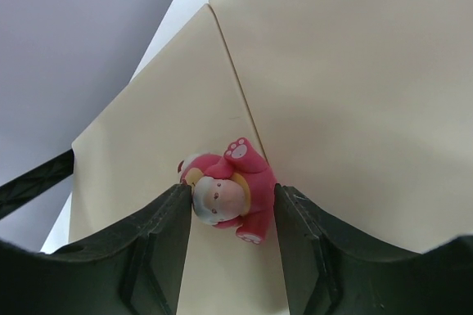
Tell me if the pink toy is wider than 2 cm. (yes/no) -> Yes
